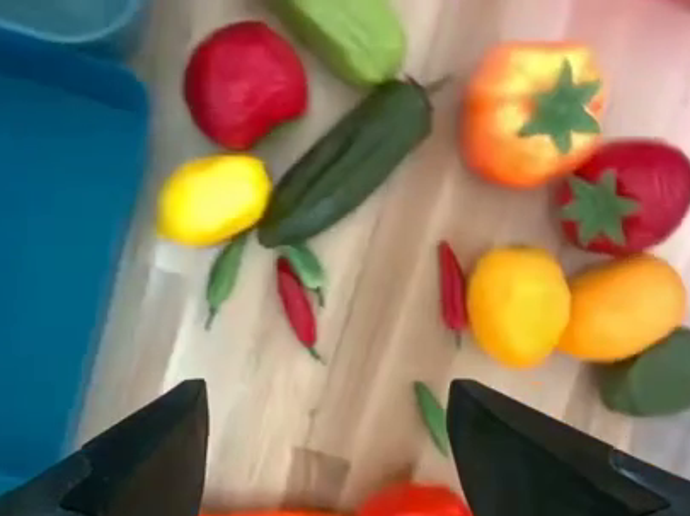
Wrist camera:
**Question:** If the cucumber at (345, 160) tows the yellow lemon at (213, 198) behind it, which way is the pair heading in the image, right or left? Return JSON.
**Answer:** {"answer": "right"}

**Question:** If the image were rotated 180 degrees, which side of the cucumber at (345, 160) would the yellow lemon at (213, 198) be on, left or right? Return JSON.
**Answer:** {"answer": "right"}

